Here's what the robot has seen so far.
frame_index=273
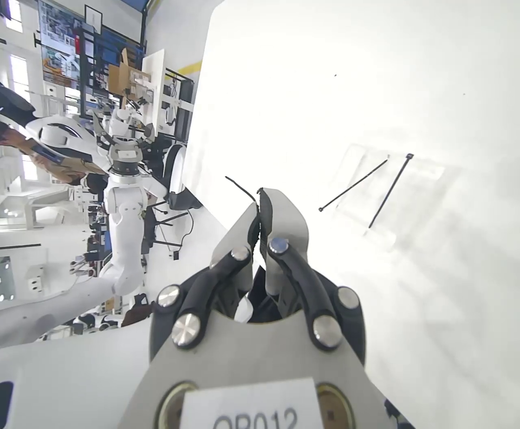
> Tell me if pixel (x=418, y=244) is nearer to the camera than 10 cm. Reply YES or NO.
NO
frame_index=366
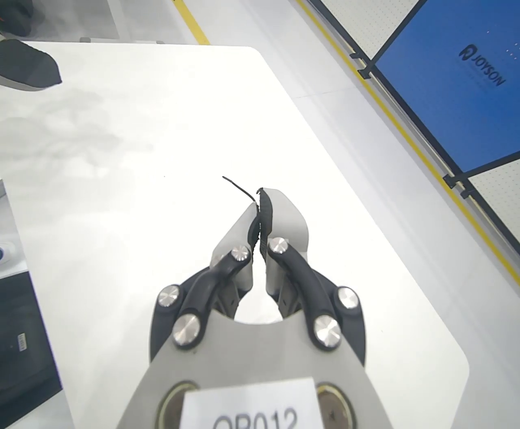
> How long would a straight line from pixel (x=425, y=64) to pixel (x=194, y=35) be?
191.8 cm
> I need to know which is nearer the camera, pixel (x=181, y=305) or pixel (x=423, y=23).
pixel (x=181, y=305)
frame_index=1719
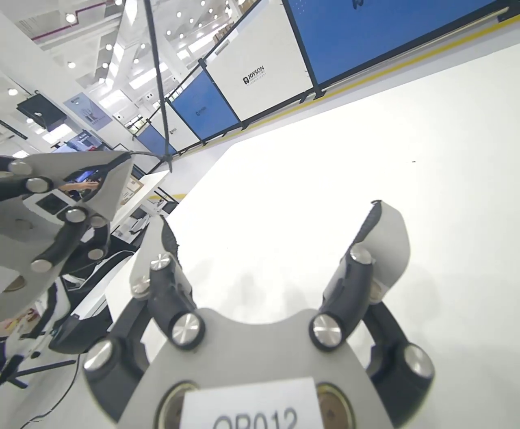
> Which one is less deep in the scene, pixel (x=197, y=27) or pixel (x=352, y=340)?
pixel (x=352, y=340)
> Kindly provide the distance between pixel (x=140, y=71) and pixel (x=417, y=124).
635.3 cm
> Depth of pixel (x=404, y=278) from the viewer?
15.1 cm
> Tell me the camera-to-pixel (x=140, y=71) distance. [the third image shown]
455.8 cm
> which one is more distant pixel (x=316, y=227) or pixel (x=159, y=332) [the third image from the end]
pixel (x=316, y=227)
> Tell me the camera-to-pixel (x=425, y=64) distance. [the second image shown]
154.8 cm
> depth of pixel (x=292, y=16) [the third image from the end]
33.3 cm
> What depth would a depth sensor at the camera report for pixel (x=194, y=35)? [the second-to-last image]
139.5 cm
